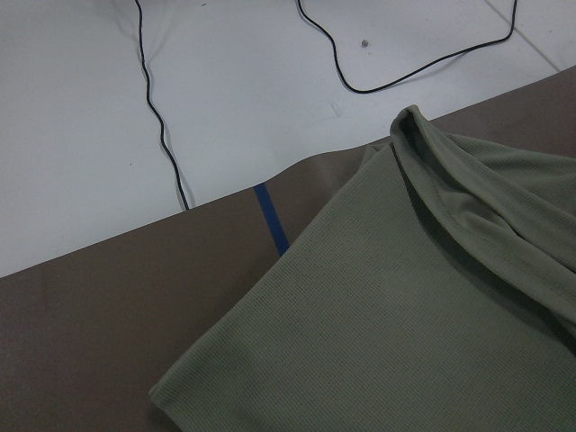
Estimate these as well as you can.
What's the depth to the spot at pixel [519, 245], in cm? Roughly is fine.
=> The depth is 30 centimeters.
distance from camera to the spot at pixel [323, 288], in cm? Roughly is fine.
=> About 31 centimeters from the camera.
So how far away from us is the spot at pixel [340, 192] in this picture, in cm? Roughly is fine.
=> Somewhere near 34 centimeters.
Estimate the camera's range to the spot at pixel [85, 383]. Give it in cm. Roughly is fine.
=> Maybe 30 centimeters.
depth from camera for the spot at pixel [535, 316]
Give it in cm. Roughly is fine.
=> Roughly 29 centimeters from the viewpoint.
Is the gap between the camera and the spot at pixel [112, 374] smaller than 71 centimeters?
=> Yes.
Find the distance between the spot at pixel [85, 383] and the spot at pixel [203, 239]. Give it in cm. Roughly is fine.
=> 13 centimeters or so.
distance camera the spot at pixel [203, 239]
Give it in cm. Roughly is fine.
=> 34 centimeters.
